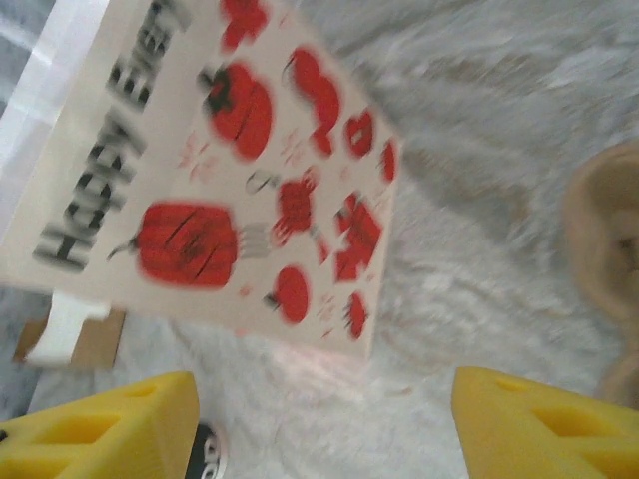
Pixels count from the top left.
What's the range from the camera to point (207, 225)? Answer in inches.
7.9 inches
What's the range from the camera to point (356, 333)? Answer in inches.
12.4 inches
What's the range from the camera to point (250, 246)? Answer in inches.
8.9 inches
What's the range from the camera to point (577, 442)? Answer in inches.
2.3 inches
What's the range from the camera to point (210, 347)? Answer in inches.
17.5 inches
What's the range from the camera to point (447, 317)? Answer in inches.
12.0 inches
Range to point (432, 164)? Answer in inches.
14.1 inches
